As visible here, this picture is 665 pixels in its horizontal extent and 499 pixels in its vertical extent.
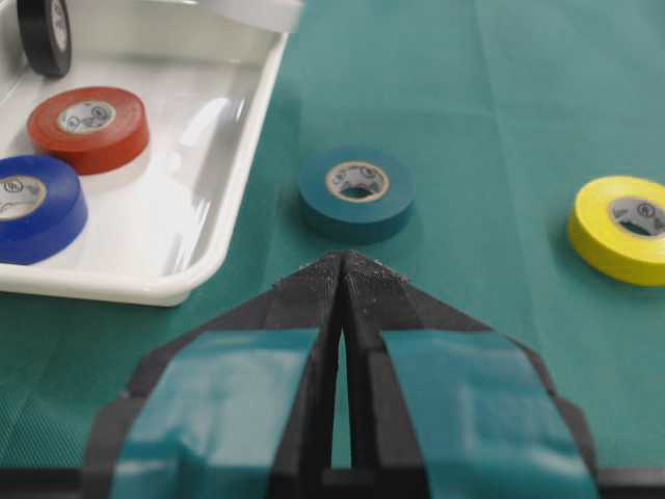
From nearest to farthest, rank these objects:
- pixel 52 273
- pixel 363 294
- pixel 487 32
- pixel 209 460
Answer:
1. pixel 209 460
2. pixel 363 294
3. pixel 52 273
4. pixel 487 32

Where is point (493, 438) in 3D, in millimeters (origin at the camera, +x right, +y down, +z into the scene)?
(19, 21, 71)

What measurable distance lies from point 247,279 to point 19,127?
0.184m

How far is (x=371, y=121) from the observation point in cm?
41.9

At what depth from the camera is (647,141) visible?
1.367 feet

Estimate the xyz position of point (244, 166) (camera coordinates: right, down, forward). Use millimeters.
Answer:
(-35, -36, 305)

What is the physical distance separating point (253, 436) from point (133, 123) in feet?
1.041

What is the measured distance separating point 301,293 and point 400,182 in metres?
0.246

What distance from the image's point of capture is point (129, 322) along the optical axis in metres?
0.291

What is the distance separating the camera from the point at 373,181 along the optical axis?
0.350m

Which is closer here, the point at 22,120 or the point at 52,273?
the point at 52,273

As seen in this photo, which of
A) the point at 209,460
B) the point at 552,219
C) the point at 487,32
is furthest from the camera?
the point at 487,32

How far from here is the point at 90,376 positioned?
269 millimetres

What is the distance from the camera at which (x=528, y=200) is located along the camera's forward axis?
367 mm

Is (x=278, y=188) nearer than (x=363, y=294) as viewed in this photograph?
No

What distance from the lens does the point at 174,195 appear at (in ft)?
1.152

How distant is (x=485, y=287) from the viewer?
1.038 feet

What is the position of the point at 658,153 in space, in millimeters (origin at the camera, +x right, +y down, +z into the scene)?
(209, -57, 407)

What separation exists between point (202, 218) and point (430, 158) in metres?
0.142

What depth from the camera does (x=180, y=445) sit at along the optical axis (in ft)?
0.233

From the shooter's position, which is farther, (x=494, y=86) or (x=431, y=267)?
(x=494, y=86)

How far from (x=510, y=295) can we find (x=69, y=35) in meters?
0.318

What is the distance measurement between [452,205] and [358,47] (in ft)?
0.616
